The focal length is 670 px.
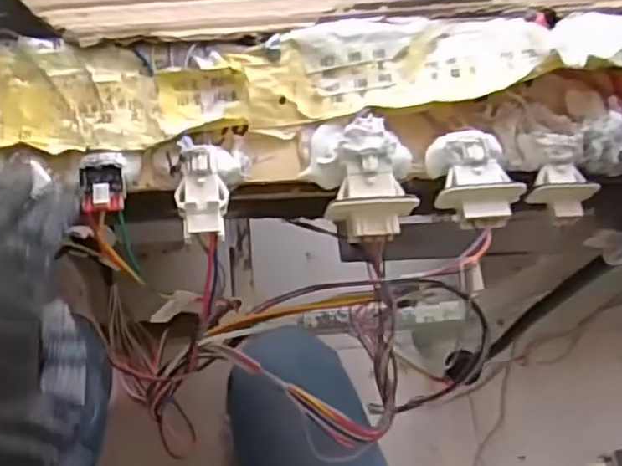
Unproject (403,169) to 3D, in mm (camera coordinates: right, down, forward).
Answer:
(45, -33, 357)

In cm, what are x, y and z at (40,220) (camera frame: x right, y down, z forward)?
(-11.7, -0.5, 27.5)

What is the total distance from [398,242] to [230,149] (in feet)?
0.707

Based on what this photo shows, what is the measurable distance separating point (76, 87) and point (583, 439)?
101.9 centimetres

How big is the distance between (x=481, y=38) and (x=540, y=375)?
857 millimetres

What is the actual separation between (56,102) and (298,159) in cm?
13.0

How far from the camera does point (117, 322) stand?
1.802 feet

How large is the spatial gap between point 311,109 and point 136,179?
10.0cm

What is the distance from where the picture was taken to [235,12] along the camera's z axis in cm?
37.0

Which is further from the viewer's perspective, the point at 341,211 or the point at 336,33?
the point at 336,33

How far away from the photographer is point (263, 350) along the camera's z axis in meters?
0.616

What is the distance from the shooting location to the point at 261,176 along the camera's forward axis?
0.350 meters

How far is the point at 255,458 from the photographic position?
591 millimetres

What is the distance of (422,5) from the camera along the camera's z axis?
0.394 metres

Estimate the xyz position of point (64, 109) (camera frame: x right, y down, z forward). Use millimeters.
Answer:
(-130, -65, 337)

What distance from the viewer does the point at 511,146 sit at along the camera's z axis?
1.223ft

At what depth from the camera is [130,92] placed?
34.6cm

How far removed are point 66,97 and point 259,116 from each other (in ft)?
0.334

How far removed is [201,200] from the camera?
32.1 cm
